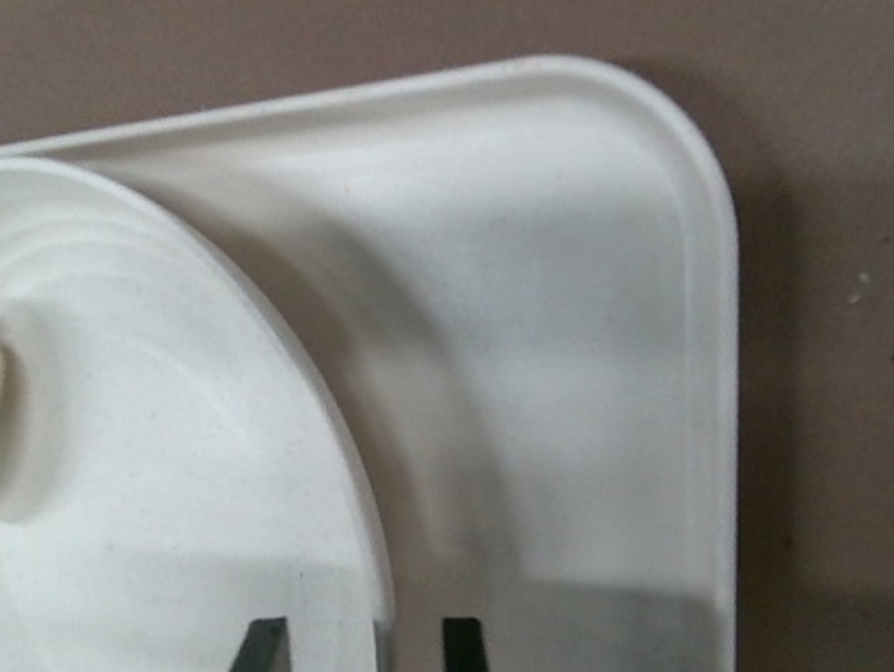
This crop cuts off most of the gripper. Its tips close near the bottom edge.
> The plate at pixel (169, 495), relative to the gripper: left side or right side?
left
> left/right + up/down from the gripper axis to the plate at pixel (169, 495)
left: 49 millimetres / up: 22 millimetres
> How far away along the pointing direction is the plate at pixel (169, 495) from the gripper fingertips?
44 millimetres
